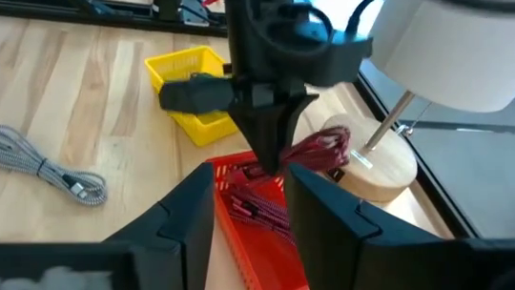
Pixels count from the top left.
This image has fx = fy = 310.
From the camera's view, relative to the yellow basket at x=174, y=66, the red basket at x=267, y=257 is on the right.
Vertical direction of the red basket at x=267, y=257 from the yellow basket at x=174, y=66 in the frame: down
the depth move for the red basket at x=267, y=257 to reach the yellow basket at x=174, y=66, relative to the camera, is farther
